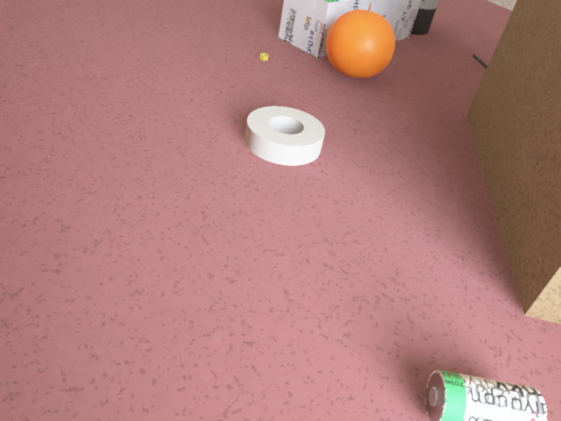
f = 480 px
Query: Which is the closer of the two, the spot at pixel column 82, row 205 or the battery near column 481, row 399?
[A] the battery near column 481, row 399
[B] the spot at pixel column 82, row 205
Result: [A] the battery near column 481, row 399
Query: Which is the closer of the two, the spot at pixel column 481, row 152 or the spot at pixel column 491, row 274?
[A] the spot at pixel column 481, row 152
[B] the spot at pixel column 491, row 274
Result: [B] the spot at pixel column 491, row 274
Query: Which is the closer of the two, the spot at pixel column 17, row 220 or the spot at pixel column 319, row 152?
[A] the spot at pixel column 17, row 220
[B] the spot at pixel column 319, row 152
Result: [A] the spot at pixel column 17, row 220
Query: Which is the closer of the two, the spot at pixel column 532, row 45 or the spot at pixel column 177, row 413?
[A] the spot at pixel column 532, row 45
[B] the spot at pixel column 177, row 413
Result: [B] the spot at pixel column 177, row 413
